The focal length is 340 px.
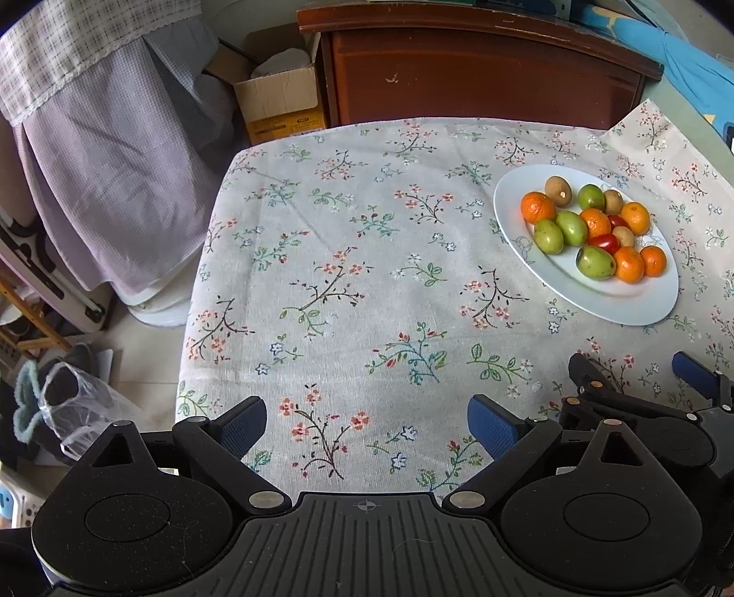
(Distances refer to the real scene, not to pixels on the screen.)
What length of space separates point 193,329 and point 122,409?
362mm

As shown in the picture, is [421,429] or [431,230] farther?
[431,230]

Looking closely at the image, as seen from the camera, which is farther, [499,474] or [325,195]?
[325,195]

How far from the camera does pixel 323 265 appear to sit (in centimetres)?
26.4

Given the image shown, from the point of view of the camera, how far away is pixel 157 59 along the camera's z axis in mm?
287

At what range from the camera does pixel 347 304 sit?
0.242 m

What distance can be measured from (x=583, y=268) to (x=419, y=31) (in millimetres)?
290

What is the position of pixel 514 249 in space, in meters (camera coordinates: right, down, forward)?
(0.113, -0.052, 0.242)

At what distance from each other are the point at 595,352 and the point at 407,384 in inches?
5.57

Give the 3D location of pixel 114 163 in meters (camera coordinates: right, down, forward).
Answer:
(-0.359, -0.218, 0.351)

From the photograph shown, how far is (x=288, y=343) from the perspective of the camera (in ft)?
0.743

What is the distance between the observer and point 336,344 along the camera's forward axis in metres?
0.225

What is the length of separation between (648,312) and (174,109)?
579mm

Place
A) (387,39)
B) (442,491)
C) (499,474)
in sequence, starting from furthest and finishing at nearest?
(387,39) > (442,491) > (499,474)

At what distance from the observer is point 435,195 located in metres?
0.303

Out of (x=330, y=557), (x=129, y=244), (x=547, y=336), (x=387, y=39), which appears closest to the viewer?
(x=330, y=557)

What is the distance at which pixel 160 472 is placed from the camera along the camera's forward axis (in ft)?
0.204

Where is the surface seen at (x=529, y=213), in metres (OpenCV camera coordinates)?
(0.137, -0.088, 0.260)

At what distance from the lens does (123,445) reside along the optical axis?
0.246ft

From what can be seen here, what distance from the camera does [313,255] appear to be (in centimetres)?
27.0

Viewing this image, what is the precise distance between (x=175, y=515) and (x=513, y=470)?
2.89 inches

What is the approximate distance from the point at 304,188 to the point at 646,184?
44.3 centimetres

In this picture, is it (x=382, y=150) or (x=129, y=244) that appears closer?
(x=382, y=150)
